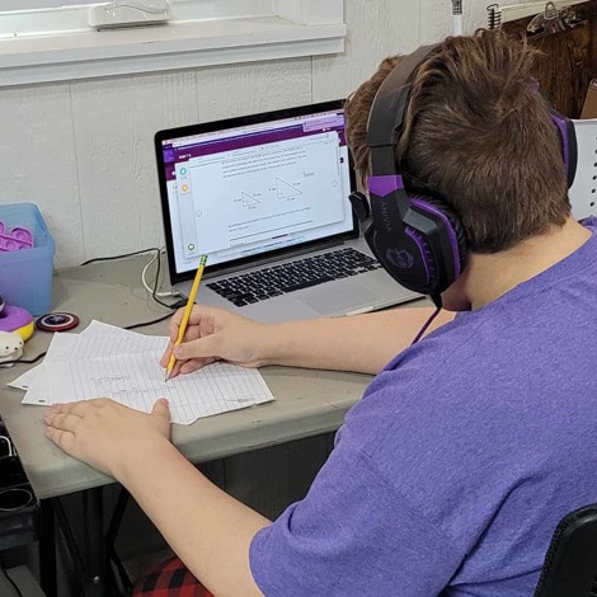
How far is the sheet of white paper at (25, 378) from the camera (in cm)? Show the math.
Opposite edges: (9, 387), (41, 365)
Actual size ≈ 5.2 cm
Apparent size = √((41 − 9)² + (387 − 365)²) = 39 px
Focal length ≈ 1120 px
Distance = focal length × actual size ÷ apparent size = 1120 × 5.2 ÷ 39 = 149.3 cm
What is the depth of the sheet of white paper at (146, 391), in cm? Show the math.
Opposite edges: (58, 373), (272, 400)
Actual size ≈ 28.6 cm
Apparent size = √((272 − 58)² + (400 − 373)²) = 216 px
Distance = focal length × actual size ÷ apparent size = 1120 × 28.6 ÷ 216 = 148.3 cm
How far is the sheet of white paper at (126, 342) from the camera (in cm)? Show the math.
Opposite edges: (77, 335), (163, 355)
Actual size ≈ 12.5 cm
Apparent size = √((163 − 77)² + (355 − 335)²) = 88 px
Distance = focal length × actual size ÷ apparent size = 1120 × 12.5 ÷ 88 = 159.1 cm
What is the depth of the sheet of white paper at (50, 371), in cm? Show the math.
Opposite edges: (58, 333), (45, 405)
Actual size ≈ 9.8 cm
Apparent size = √((58 − 45)² + (405 − 333)²) = 73 px
Distance = focal length × actual size ÷ apparent size = 1120 × 9.8 ÷ 73 = 150.4 cm
